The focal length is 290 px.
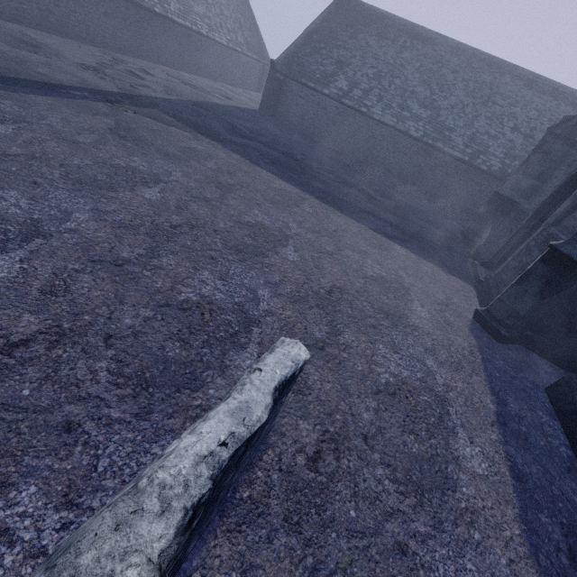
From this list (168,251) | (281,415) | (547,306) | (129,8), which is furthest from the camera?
(129,8)

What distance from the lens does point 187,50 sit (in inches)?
917

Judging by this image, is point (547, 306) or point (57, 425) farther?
point (547, 306)

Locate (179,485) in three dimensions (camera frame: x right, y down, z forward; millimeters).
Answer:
(-421, 763, 1117)

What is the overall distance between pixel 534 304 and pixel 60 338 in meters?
8.44

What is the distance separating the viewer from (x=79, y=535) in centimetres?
94

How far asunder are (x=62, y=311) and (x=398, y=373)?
4.83 m

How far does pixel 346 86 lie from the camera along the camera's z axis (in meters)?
20.1

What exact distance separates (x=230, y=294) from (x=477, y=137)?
70.4 feet

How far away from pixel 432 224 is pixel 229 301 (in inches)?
514

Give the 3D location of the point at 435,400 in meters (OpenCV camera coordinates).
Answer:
(2.35, 1.79, 4.60)

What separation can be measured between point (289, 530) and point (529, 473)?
3826 millimetres

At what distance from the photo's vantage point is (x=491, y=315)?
22.9 ft

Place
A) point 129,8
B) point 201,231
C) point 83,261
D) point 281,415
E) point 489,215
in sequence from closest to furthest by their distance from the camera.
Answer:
point 281,415 < point 83,261 < point 201,231 < point 489,215 < point 129,8

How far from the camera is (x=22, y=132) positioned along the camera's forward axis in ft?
20.6

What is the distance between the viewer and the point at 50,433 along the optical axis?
249 cm

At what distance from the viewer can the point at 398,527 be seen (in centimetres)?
294

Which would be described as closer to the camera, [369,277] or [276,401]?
[276,401]

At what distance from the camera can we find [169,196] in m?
6.53

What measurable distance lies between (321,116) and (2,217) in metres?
21.2

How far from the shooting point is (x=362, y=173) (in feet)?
57.4

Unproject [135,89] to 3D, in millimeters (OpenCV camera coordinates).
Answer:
(-6874, -8942, 12977)

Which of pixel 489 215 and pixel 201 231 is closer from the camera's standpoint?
pixel 201 231
